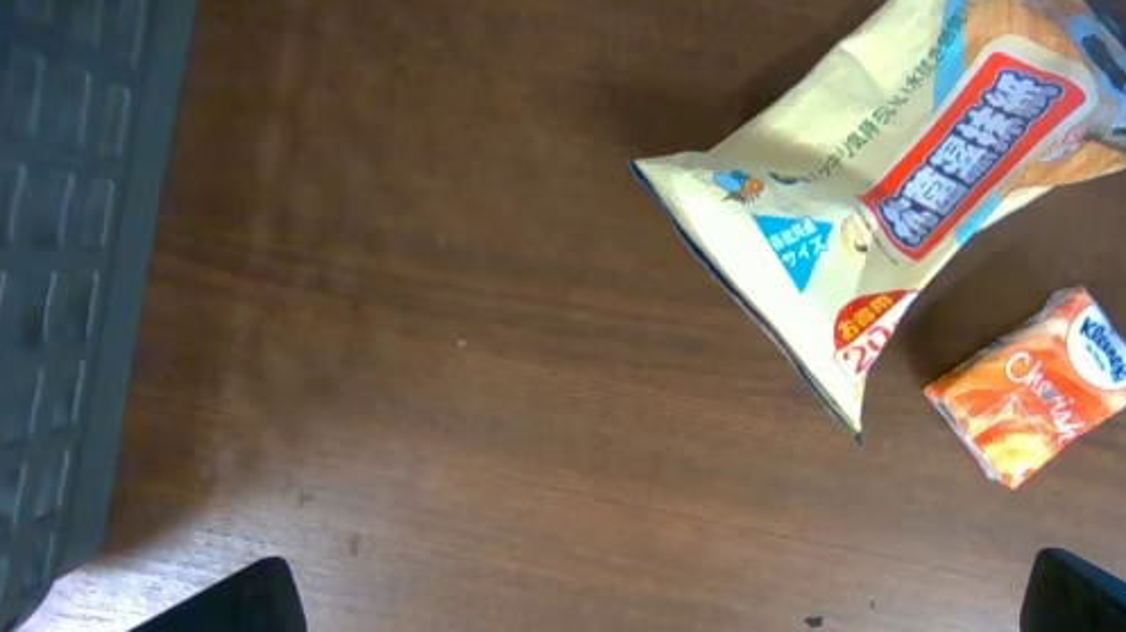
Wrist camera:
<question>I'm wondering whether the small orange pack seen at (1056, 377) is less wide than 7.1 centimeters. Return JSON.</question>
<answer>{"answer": true}</answer>
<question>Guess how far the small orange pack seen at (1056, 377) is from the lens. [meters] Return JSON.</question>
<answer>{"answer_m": 0.297}</answer>
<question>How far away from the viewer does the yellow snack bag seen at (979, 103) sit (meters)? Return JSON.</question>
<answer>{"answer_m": 0.280}</answer>
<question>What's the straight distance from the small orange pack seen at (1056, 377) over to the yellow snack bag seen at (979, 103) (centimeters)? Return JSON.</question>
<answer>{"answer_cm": 11.4}</answer>
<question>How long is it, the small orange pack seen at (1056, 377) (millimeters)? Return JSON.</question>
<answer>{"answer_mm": 74}</answer>
